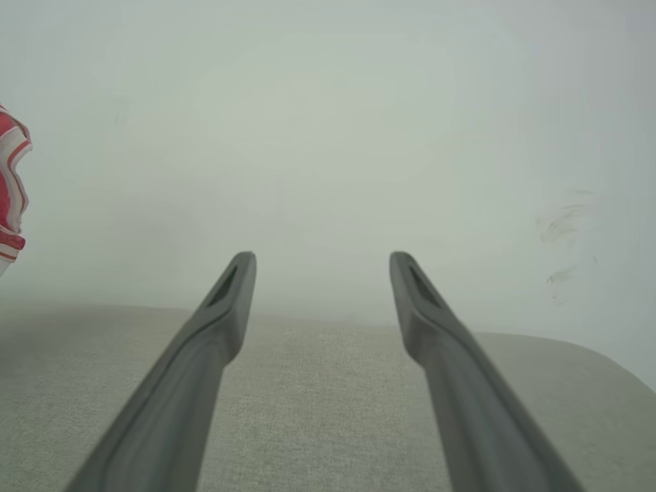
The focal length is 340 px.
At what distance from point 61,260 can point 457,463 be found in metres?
0.78

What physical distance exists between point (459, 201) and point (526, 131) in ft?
0.45

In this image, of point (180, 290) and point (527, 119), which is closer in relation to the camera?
point (527, 119)

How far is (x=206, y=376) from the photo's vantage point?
7.0cm

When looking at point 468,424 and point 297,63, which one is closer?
point 468,424

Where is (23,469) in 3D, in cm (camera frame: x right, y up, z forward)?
(-20.9, -15.4, 21.0)

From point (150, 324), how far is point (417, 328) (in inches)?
15.91

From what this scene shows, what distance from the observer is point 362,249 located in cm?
56.7

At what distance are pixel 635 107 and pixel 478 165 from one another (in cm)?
23.3

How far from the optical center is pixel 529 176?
511mm

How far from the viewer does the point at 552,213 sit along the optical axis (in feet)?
1.73

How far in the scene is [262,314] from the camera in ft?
2.03

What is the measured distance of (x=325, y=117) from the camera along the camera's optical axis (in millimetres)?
507

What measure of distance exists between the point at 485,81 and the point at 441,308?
0.51 m

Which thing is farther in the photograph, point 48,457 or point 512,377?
point 512,377

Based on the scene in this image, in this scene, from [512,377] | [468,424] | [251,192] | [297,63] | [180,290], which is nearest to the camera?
[468,424]

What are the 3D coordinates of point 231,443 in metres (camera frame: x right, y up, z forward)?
(-0.072, -0.147, 0.244)

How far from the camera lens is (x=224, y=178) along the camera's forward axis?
0.55m

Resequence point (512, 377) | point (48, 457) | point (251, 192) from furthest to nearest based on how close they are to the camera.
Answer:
point (251, 192), point (512, 377), point (48, 457)

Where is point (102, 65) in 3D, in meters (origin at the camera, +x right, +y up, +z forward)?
(-0.362, 0.290, 0.506)

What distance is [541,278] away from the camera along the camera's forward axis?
0.56 metres

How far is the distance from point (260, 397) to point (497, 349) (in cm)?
28.5

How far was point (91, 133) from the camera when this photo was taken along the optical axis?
0.54m
